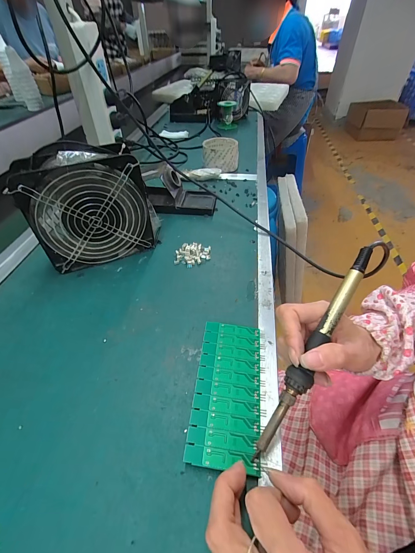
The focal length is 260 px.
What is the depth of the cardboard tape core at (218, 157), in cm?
63.2
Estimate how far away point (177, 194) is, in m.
0.462
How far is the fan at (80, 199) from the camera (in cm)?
37.2
